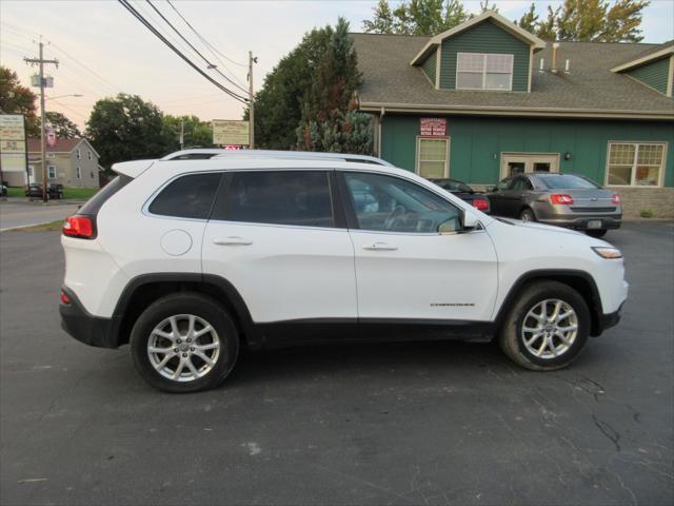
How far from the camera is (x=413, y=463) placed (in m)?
2.91

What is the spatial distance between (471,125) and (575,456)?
16009 mm

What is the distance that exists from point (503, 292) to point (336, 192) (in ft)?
5.03

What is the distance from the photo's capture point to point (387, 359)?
4484 millimetres

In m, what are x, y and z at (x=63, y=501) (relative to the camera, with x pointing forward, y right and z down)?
(2.58, -1.39, 1.26)

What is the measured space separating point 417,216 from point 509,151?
15.1 metres

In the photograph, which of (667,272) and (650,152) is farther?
(650,152)

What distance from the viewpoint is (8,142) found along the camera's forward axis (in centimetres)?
3294

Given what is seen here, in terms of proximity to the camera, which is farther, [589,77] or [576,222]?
[589,77]

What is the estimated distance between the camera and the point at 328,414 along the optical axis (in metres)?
3.48

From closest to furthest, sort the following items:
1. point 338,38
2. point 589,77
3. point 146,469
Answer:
1. point 146,469
2. point 338,38
3. point 589,77

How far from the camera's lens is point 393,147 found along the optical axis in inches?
682

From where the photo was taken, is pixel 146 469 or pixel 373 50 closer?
pixel 146 469

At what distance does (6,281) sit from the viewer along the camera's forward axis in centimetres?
776

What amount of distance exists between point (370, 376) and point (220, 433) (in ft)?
4.42

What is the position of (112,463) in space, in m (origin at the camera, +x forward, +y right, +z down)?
(2.92, -1.29, 1.21)

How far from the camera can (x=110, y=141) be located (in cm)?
7569

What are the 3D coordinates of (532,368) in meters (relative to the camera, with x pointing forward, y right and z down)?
(4.18, 1.61, 0.95)

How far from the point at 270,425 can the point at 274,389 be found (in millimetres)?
557

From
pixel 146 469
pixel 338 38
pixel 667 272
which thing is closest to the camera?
pixel 146 469

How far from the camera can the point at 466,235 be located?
13.0 feet

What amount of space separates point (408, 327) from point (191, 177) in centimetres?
202

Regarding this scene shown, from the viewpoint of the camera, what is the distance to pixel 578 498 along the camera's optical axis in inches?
102
